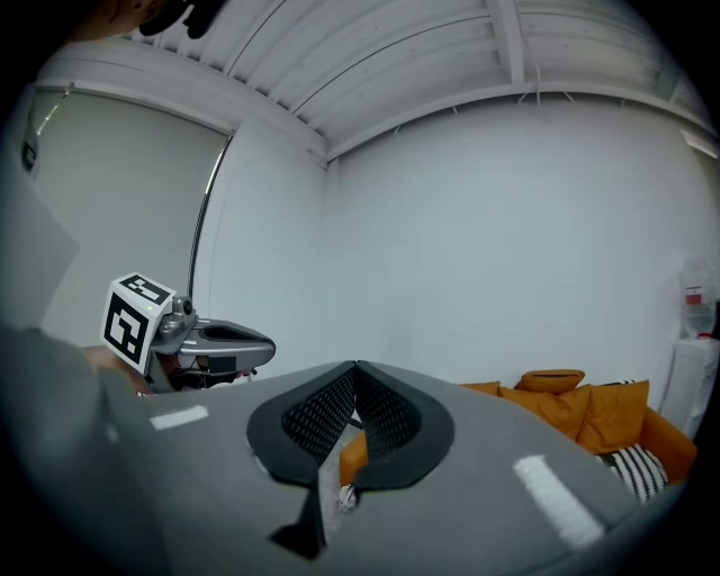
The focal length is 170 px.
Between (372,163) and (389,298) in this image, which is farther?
(372,163)

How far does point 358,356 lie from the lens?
52.87 inches

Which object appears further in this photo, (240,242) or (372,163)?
(372,163)

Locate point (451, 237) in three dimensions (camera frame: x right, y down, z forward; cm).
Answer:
(60.9, -31.8, 103.2)

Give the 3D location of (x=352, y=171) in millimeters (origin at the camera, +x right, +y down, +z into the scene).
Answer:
(-78, -1180, 1566)

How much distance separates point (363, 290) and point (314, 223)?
81.3 cm

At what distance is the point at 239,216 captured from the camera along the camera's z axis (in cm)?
102.9

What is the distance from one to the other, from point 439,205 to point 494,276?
61.2 cm

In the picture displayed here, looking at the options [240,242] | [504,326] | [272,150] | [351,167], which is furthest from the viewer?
[351,167]

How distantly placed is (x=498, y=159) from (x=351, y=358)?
6.300 feet

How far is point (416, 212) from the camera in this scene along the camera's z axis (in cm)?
117.8

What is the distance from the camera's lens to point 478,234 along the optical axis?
931 mm

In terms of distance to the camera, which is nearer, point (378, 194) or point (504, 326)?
point (504, 326)

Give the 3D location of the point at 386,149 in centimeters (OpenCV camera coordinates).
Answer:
(25.1, -131.2, 136.6)

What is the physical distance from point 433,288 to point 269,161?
67.11 inches

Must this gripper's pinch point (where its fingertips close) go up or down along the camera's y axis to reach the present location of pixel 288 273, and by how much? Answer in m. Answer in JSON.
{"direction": "up", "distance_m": 0.147}

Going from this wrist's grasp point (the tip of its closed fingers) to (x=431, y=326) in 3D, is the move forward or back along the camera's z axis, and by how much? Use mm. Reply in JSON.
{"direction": "forward", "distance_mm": 954}

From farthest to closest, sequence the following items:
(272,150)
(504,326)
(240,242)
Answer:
(272,150), (240,242), (504,326)

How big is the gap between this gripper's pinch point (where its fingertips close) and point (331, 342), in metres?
1.46

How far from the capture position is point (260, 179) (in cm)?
114.7

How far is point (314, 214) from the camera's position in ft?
5.09

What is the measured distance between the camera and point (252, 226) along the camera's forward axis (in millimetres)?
1106

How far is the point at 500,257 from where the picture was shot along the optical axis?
84.9 centimetres

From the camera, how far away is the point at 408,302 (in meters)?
1.16

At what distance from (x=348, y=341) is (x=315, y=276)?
25.51 inches

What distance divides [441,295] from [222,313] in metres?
1.43

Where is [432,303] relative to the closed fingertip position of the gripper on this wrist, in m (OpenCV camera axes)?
(0.486, 0.064, 0.967)
